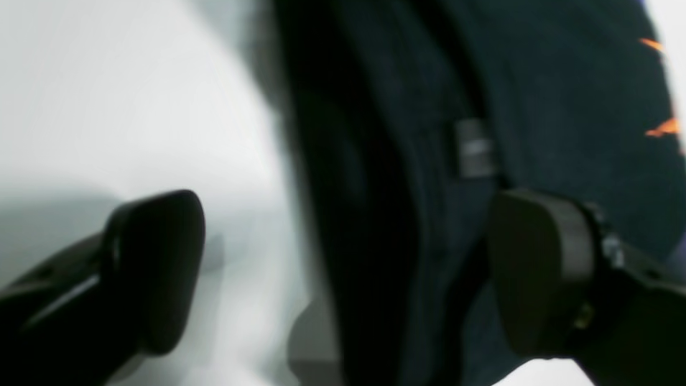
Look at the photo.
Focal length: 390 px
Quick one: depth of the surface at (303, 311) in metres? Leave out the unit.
0.154
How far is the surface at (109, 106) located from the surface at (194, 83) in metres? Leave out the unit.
0.031
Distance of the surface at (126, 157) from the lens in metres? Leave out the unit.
0.143
